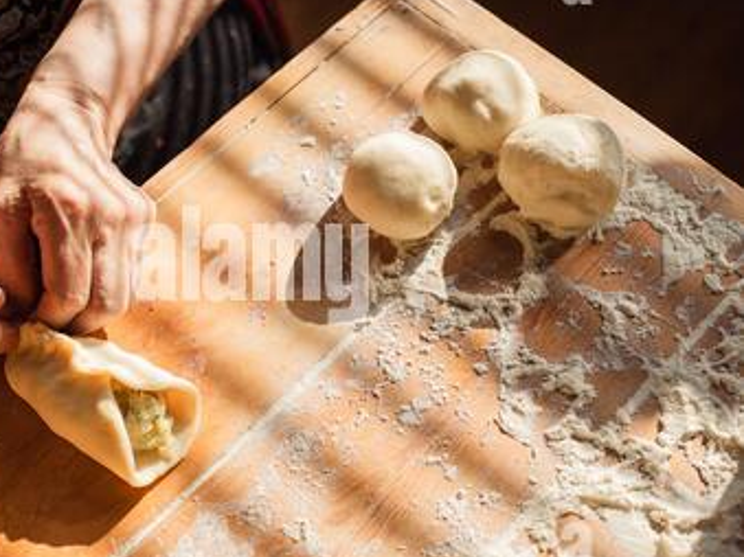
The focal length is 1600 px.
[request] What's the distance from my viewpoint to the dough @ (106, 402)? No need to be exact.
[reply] ~814 millimeters
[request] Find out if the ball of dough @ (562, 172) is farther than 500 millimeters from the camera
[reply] yes
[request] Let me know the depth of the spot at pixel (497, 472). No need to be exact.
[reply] ~830 millimeters
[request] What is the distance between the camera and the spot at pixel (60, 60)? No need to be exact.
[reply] ~855 millimeters
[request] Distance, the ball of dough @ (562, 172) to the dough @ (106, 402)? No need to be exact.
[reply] ~274 millimeters
